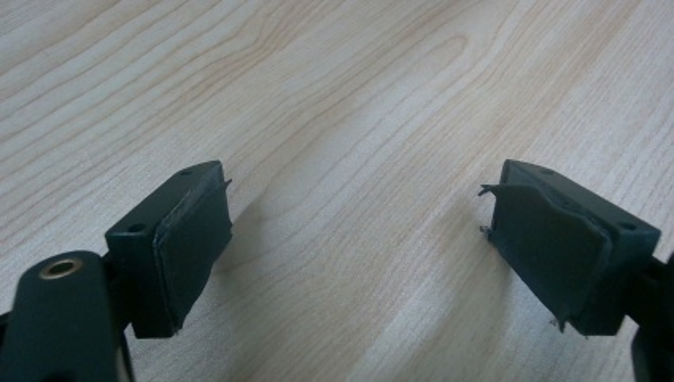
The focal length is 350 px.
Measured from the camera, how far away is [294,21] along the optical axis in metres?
0.138

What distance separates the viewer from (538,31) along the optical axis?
137 mm

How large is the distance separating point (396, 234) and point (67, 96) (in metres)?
0.127

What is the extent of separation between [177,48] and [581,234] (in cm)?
14.2

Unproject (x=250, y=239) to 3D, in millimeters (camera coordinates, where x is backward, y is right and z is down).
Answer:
(-104, -26, 15)

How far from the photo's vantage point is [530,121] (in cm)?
12.0

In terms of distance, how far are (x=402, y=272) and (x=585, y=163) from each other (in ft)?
0.241

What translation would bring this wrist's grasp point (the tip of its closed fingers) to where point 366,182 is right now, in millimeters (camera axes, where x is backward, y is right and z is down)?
(-4, 5, 2)

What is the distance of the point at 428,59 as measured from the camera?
131mm

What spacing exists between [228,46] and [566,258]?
0.423 ft

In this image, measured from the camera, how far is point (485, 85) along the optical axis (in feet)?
0.415

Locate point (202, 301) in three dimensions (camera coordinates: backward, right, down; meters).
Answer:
(-0.097, -0.038, 0.031)

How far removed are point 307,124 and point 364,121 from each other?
2.0cm

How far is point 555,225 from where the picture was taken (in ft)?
0.231

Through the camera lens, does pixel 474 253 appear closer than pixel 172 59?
Yes

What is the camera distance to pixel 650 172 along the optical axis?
11.3cm

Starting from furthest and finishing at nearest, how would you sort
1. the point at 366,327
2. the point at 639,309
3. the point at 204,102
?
the point at 204,102 > the point at 366,327 > the point at 639,309

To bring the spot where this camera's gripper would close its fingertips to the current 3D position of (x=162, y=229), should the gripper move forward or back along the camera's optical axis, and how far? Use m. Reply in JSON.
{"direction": "back", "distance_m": 0.045}

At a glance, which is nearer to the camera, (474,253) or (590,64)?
(474,253)

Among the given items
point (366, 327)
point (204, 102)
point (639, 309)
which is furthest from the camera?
point (204, 102)

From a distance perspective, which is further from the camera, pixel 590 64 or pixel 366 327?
pixel 590 64

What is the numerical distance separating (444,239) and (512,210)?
2.6 centimetres

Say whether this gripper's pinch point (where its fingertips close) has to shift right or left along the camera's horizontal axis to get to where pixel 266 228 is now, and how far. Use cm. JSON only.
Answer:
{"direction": "left", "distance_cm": 2.6}

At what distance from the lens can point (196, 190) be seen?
0.076 m

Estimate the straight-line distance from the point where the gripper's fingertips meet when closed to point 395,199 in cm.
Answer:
1.5

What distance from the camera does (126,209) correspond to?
0.354 feet

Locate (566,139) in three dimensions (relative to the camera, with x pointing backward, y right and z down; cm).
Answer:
(-11.8, 7.9, -1.8)
